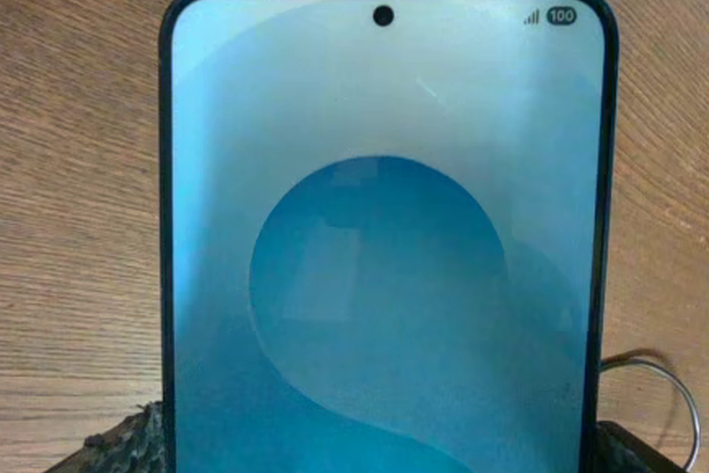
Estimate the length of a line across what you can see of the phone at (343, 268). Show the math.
Real size ≈ 7.8 cm
Edge pixels: (162, 268), (603, 268)
Apparent size = 603 − 162 = 441 px
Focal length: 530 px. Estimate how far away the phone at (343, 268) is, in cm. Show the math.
Distance = focal length × real size / apparent size = 530 × 7.8 / 441 = 9.4 cm
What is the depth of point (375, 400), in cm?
9.6
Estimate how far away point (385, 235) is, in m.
0.094
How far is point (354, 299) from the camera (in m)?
0.095
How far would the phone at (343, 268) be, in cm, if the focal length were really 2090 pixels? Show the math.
Distance = focal length × real size / apparent size = 2090 × 7.8 / 441 = 37.0 cm
